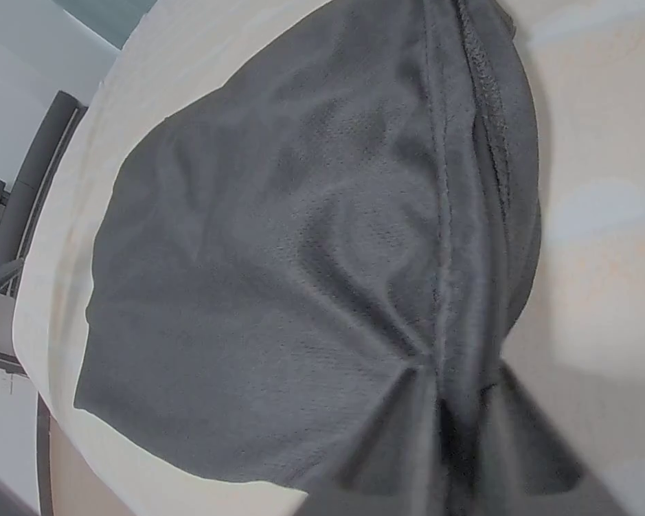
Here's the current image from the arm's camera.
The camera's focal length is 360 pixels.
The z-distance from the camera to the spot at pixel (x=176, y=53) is 45.3 cm.
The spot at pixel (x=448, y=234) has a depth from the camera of 9.4 cm.
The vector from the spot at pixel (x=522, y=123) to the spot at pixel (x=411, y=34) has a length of 6.6 cm.
